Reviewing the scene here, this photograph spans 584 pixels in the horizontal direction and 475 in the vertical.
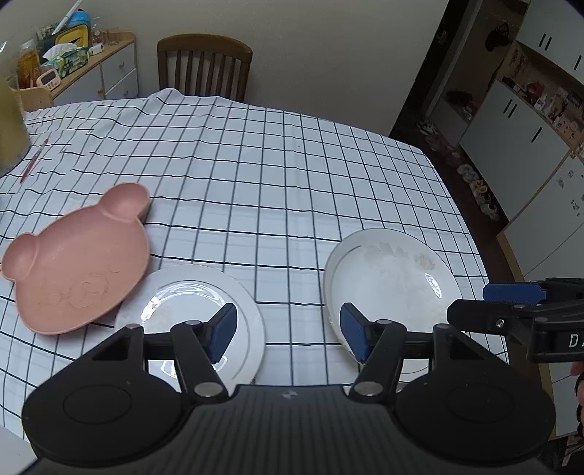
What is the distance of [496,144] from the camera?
1665mm

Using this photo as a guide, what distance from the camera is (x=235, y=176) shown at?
0.41 meters

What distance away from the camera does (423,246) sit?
0.35 metres

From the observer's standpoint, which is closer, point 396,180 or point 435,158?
point 396,180

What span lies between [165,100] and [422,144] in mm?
2401

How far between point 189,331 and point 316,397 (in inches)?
2.17

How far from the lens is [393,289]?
1.124 ft

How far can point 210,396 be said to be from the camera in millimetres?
56

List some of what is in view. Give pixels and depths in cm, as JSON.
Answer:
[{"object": "pink bear-shaped plate", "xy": [78, 256], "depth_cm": 26.9}, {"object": "large white plate", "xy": [392, 281], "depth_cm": 34.9}, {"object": "small white plate", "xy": [197, 310], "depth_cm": 27.2}, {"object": "wooden chair", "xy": [204, 68], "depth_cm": 96.0}]

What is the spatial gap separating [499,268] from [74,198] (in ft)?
7.19

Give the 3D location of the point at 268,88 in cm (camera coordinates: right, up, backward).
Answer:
(-9.4, 70.3, -109.9)

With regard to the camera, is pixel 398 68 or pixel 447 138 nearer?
pixel 398 68

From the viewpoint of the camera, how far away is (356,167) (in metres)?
0.48

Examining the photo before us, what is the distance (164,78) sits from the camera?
976 millimetres

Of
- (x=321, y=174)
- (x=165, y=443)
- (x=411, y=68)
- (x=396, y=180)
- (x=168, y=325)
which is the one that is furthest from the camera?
(x=411, y=68)

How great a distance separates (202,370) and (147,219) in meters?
0.32

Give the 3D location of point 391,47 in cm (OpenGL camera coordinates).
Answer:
(44.7, 85.8, -91.0)

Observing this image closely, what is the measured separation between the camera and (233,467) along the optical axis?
1.42 inches
